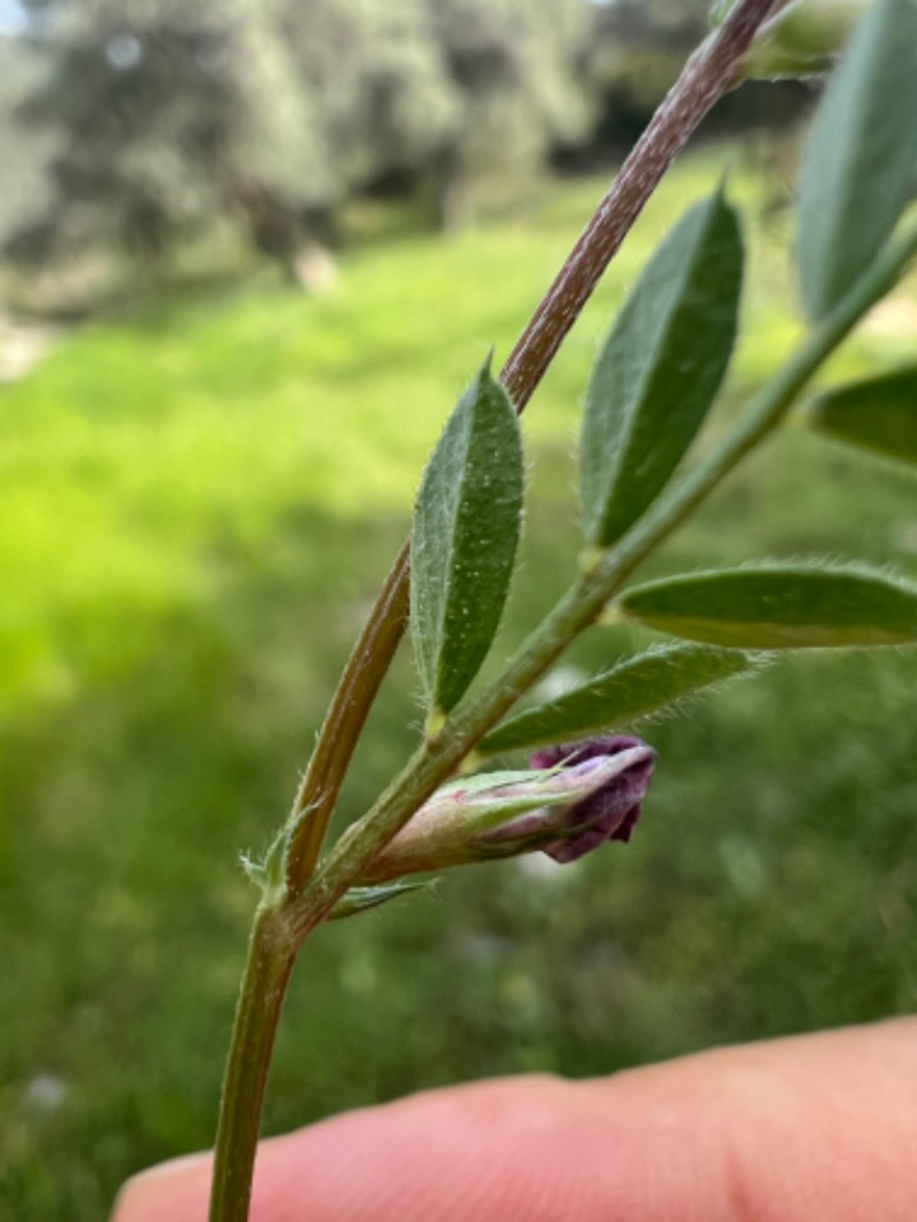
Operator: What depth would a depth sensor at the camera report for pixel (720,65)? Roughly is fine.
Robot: Somewhere near 3 inches.
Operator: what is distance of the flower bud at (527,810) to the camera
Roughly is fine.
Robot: Estimated at 3 inches.
